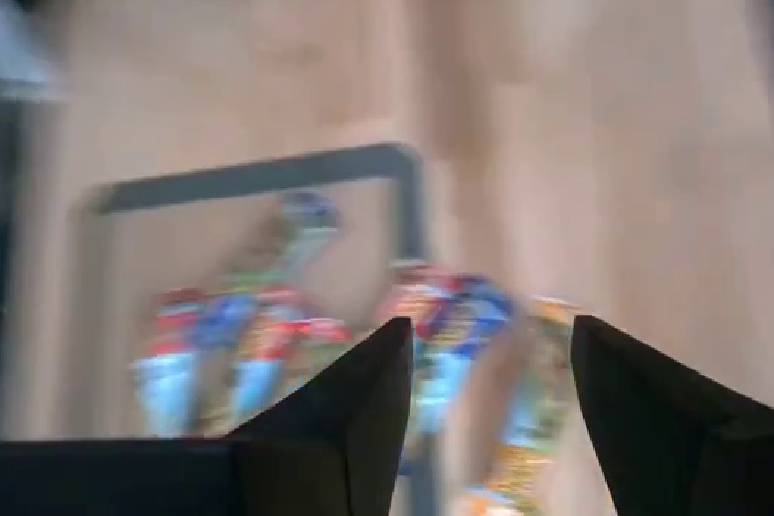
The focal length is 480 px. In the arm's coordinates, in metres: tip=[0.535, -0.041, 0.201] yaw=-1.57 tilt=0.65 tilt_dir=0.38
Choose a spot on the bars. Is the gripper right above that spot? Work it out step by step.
Bars: pixel (439, 332)
Where the gripper would land: (547, 355)
Offset right in the image ≈ -0.066 m
Offset up in the image ≈ 0.014 m
Image right, in the arm's axes = (cos(yaw), sin(yaw)) = (cos(-1.57), sin(-1.57)) = (0.001, -1.000)
Image up, in the arm's axes = (-sin(yaw), cos(yaw)) = (1.000, 0.001)
Move = offset right × image right + offset up × image up = -0.066 × (0.001, -1.000) + 0.014 × (1.000, 0.001) = (0.014, 0.066) m
Target = tip + move = (0.535, -0.041) + (0.014, 0.066) = (0.549, 0.025) m
Length of the move = √(0.014² + 0.066²) = 0.067 m
Lined up (within 0.02 m)? 0.067 ≥ 0.02, so no
